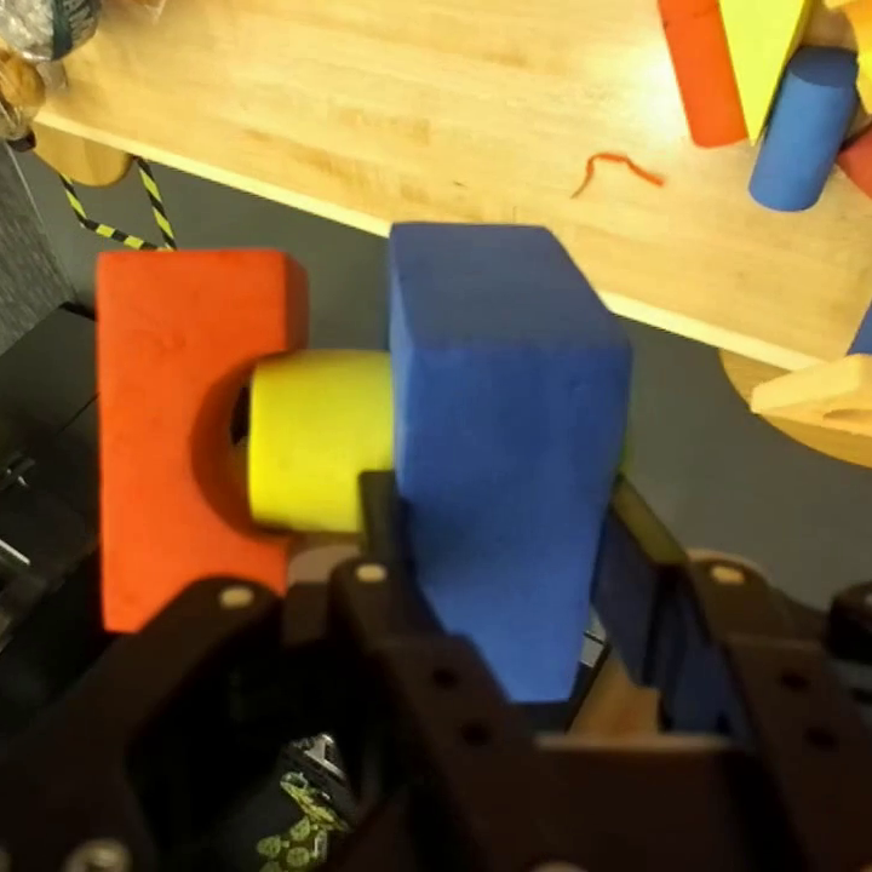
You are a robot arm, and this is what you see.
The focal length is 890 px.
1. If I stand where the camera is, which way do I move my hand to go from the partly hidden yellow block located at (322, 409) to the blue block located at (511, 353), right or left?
right
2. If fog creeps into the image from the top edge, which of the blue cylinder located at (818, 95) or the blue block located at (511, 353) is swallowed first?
the blue cylinder
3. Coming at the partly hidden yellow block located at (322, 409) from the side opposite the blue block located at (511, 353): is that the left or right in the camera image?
left
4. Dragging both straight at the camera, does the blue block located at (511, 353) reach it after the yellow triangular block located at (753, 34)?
no
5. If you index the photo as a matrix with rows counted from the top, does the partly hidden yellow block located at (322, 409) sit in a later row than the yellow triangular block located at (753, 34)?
yes
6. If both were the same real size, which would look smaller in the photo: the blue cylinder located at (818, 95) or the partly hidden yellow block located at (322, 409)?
the blue cylinder
